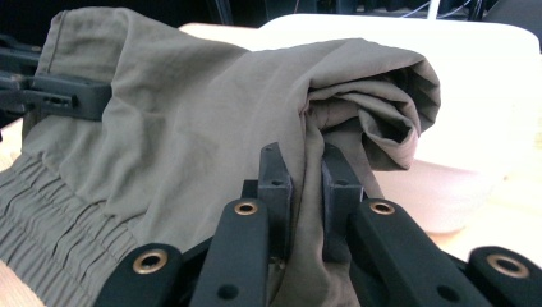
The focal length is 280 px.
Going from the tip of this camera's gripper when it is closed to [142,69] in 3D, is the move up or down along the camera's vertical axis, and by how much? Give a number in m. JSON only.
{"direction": "up", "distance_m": 0.059}

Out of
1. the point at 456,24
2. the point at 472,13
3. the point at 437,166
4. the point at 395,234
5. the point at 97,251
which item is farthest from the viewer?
the point at 472,13

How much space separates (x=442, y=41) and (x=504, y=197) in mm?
166

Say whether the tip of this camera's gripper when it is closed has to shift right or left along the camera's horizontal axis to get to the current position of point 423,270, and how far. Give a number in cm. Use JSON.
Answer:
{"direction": "right", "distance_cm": 1.9}

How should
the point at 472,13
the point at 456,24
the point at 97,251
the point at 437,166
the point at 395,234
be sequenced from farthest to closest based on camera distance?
the point at 472,13 → the point at 456,24 → the point at 437,166 → the point at 97,251 → the point at 395,234

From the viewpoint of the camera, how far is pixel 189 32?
689 mm

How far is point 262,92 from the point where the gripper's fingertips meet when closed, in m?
0.04

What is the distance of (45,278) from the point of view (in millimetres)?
144

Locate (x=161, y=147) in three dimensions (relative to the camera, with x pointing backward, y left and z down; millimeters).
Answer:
(-168, 66, -4)

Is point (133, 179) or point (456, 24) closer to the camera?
point (133, 179)

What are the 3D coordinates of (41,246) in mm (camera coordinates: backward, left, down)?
(-156, 129, 52)

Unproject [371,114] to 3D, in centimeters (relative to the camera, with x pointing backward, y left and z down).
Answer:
(-9.4, -3.5, -1.4)

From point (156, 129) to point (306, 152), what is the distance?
0.12 m

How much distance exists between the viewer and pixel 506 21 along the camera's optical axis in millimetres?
762

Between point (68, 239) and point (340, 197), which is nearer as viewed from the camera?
point (340, 197)

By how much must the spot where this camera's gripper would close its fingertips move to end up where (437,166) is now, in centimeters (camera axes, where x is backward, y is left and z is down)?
(-5.8, -9.5, 0.0)

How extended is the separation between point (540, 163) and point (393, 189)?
0.551ft

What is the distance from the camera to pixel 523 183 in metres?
0.24

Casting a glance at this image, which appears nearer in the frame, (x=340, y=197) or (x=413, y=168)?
(x=340, y=197)

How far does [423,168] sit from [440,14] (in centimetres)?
202.5

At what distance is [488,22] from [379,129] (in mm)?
964

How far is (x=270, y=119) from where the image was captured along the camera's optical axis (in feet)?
0.35

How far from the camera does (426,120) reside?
4.06 inches

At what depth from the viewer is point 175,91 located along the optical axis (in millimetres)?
170

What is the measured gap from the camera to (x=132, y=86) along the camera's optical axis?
17.0cm

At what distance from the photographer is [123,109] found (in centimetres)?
17.3
